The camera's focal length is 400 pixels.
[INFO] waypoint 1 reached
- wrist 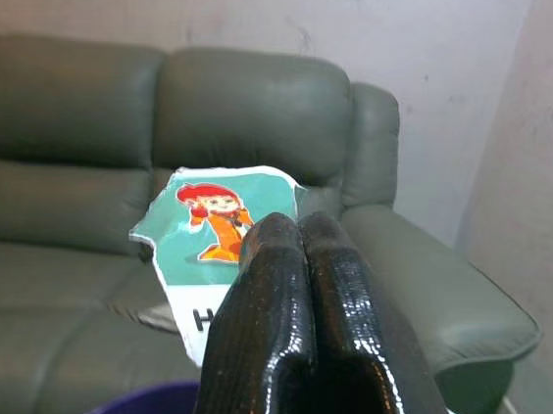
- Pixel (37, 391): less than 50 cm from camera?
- no
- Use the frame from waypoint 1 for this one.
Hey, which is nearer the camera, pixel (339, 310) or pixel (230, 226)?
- pixel (339, 310)
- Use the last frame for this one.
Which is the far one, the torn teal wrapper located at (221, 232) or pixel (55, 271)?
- pixel (55, 271)
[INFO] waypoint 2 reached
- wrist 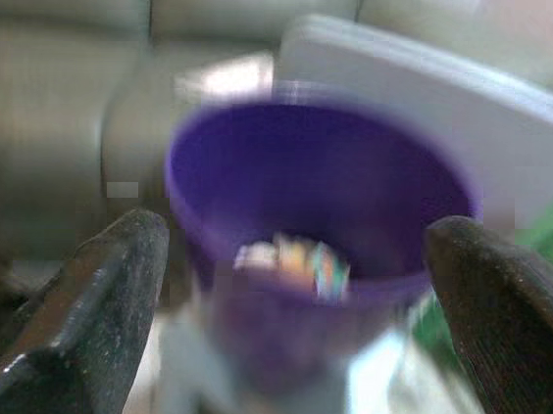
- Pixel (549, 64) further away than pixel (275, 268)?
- yes
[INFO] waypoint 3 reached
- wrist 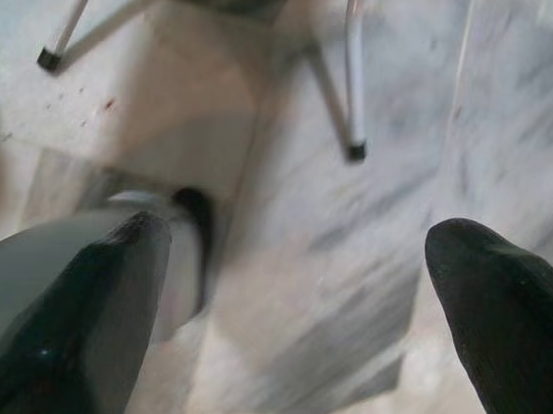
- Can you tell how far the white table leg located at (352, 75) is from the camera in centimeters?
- 58.0 cm
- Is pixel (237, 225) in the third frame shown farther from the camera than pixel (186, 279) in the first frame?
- yes
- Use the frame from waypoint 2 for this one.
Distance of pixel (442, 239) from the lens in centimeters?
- 9.5 cm
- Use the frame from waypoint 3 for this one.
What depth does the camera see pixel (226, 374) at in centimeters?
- 63.8 cm
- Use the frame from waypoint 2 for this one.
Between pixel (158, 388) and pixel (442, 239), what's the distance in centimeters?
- 70.7 cm
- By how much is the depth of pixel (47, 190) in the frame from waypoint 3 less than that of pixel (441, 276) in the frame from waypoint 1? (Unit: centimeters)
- 21.3 cm
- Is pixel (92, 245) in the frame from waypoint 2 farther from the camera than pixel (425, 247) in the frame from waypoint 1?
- no
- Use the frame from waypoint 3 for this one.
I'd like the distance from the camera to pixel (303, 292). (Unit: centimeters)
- 64.9 cm
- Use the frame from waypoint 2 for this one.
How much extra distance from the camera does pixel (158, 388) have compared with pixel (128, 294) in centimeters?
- 60.7 cm
